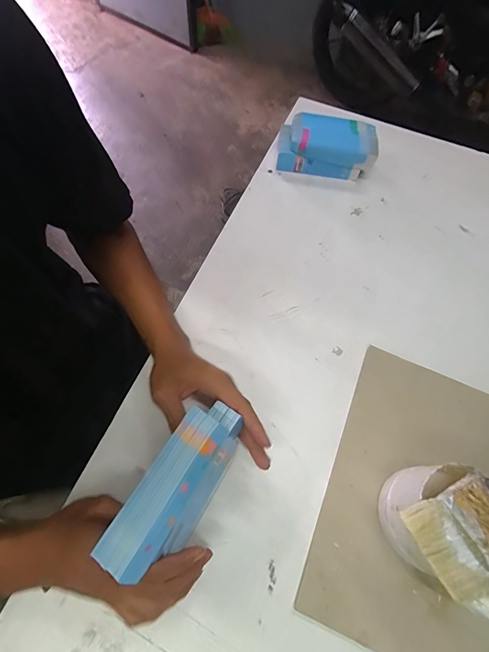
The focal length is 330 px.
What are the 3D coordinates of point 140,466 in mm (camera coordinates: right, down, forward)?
(-119, 161, 373)

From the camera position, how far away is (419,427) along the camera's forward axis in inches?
15.85

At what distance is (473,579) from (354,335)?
27.3cm

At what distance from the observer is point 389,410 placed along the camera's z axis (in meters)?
0.415

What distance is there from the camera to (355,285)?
497 mm

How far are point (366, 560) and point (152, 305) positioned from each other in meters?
0.367

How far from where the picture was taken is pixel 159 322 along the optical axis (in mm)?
382

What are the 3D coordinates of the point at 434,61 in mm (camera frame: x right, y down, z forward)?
(787, -1097, 1348)

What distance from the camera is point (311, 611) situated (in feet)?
1.061

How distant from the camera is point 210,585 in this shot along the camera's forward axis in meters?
0.329

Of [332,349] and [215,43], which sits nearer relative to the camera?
[332,349]

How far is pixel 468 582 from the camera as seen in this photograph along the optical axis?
0.879 ft

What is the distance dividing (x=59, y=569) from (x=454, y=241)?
26.71 inches

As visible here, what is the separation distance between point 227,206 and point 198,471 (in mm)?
1334

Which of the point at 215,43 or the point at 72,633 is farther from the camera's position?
the point at 215,43

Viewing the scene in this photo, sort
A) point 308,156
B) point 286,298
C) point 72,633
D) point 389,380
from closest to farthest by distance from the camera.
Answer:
point 72,633
point 389,380
point 286,298
point 308,156

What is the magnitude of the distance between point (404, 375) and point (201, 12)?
267.4 centimetres

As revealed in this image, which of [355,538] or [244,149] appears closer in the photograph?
[355,538]

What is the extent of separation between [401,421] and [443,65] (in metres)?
1.636

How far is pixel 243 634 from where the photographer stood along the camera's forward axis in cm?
31.5

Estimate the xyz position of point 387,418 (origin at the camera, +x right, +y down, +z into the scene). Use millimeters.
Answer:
(180, 117, 410)

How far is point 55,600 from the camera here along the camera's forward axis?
314 mm

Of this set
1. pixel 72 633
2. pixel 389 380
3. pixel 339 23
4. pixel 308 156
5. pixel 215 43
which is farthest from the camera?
pixel 215 43
